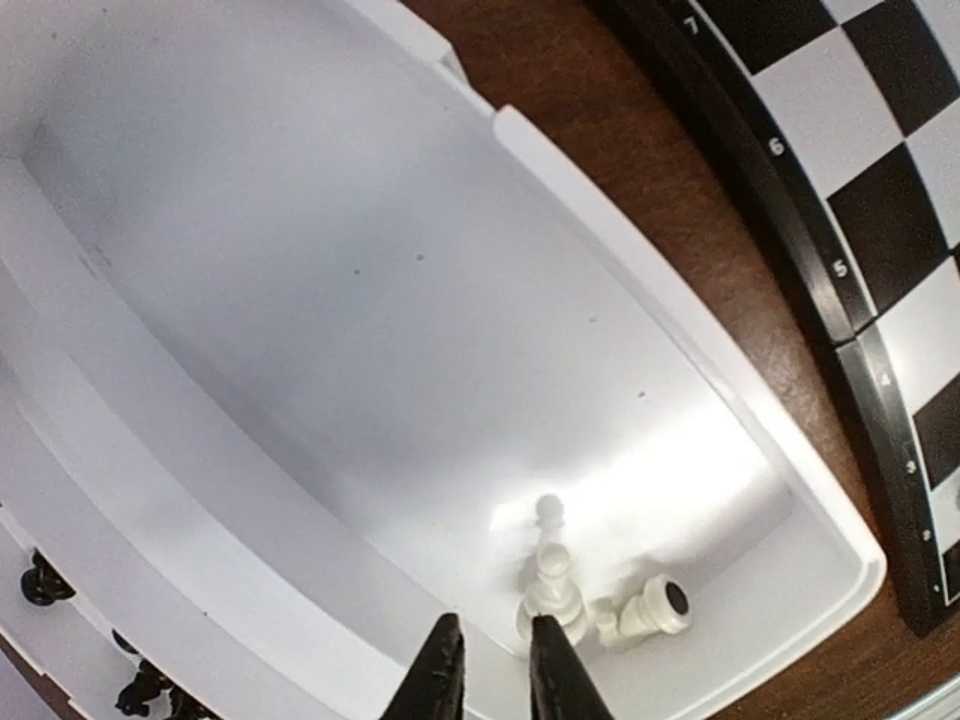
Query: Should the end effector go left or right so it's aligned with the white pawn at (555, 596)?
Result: right
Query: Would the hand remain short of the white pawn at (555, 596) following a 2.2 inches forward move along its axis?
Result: no
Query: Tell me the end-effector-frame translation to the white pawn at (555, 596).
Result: right: 0.6 inches, then down: 0.8 inches, then forward: 1.1 inches
